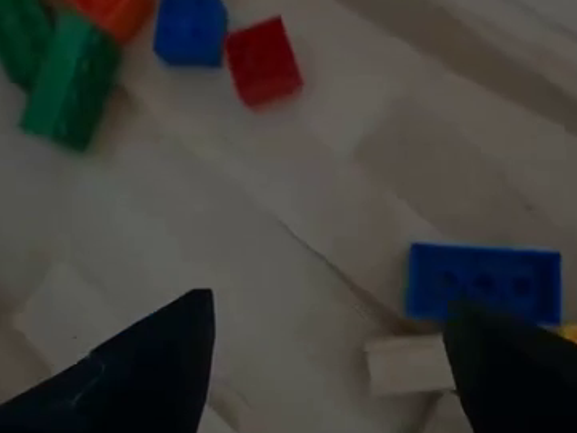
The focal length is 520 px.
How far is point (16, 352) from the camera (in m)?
0.273
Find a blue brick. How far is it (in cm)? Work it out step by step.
Position in the image: (507, 280)
Opposite edges: (408, 280), (560, 286)
Apparent size = √((560 − 408)² + (286 − 280)²) = 152 px
Real size ≈ 6.4 cm
Distance = focal length × real size / apparent size = 520 × 6.4 / 152 = 21.9 cm
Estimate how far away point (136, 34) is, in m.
0.290
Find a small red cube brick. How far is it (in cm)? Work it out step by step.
Position in the image: (258, 48)
Opposite edges: (249, 28), (275, 100)
Apparent size = √((275 − 249)² + (100 − 28)²) = 77 px
Real size ≈ 3.8 cm
Distance = focal length × real size / apparent size = 520 × 3.8 / 77 = 25.7 cm
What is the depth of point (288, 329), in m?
0.256
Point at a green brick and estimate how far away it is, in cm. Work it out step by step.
Position in the image: (74, 83)
Opposite edges: (52, 140), (94, 27)
Apparent size = √((94 − 52)² + (140 − 27)²) = 121 px
Real size ≈ 6.1 cm
Distance = focal length × real size / apparent size = 520 × 6.1 / 121 = 26.2 cm
